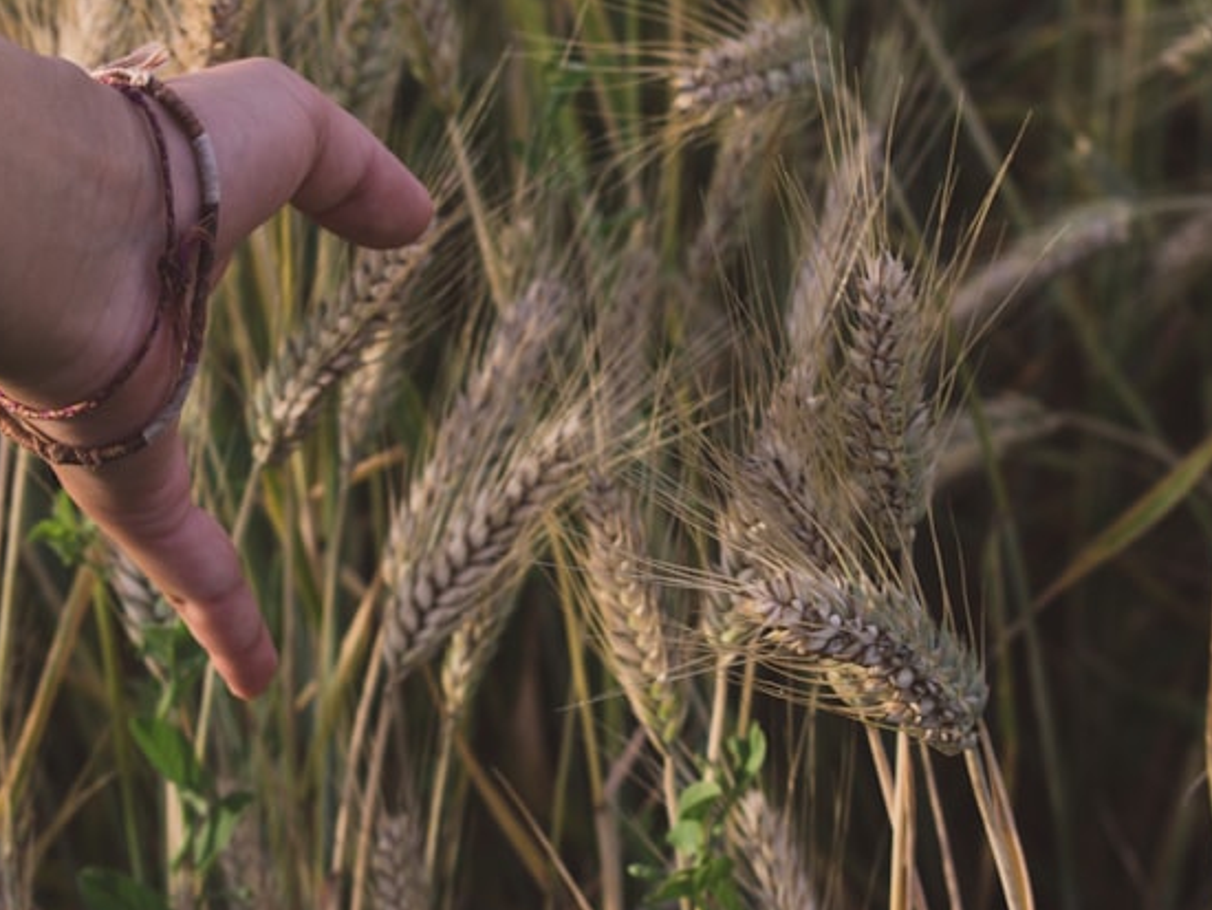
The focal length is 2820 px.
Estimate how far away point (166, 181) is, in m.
0.48
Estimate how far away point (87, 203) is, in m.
0.46
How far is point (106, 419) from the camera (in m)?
0.48
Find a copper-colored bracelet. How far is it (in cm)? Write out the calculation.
Position in the image: (172, 291)
Opposite edges: (76, 463), (199, 120)
Size in pixels = sqrt((199 - 76)**2 + (463 - 120)**2) = 364 px
Physical size ~ 6.3 cm
Depth = focal length * physical size / size in pixels = 2820 * 6.3 / 364 = 48.8 cm
